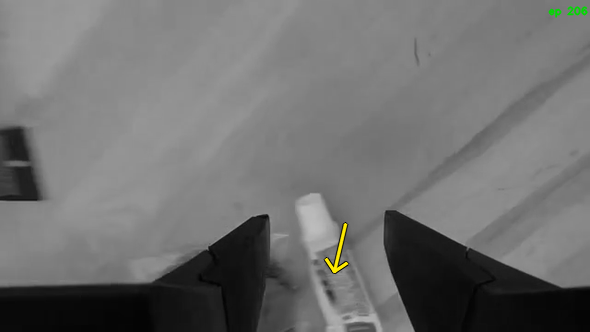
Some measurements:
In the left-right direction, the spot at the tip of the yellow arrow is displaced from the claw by 1.1 cm to the right.
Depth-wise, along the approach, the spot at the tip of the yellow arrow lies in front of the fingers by 4.6 cm.
